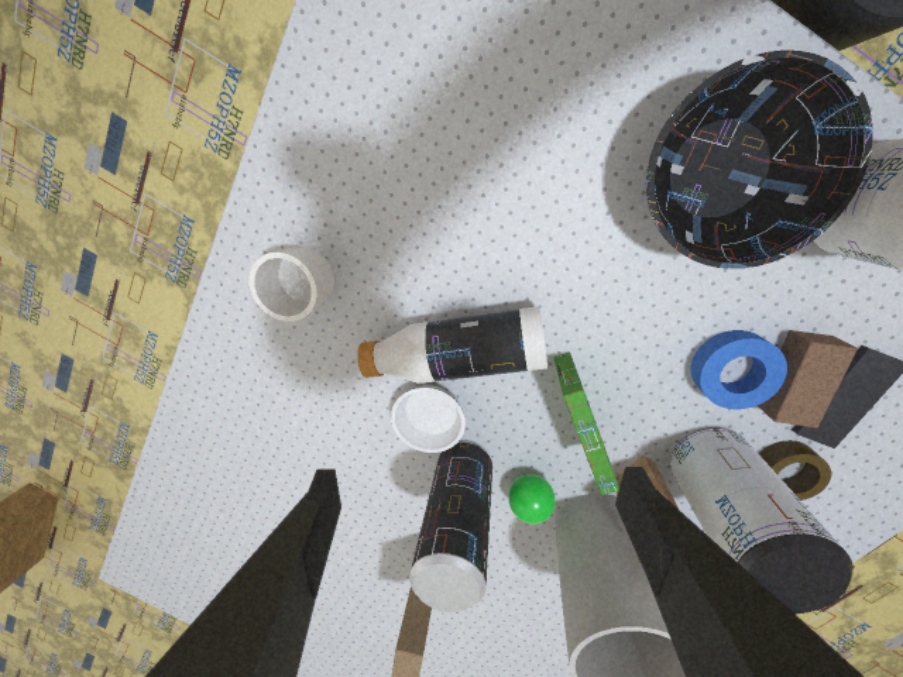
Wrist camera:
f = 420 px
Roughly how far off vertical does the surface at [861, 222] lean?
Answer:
0°
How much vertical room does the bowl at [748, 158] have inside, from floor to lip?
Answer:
45 millimetres
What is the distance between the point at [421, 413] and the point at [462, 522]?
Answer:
113 millimetres
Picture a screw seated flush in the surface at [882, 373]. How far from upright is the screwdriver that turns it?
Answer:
0°
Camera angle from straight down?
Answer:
22°
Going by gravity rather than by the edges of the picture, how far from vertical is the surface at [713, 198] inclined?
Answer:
90°
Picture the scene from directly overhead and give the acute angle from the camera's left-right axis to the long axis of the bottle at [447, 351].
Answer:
11°
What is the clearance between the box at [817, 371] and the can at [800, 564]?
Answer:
28 millimetres
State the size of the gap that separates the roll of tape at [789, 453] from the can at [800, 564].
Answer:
5 millimetres
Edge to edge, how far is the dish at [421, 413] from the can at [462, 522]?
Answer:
4 millimetres
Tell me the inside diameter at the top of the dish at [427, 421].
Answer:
60 millimetres
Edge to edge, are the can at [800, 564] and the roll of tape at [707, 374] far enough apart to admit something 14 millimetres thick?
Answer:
yes
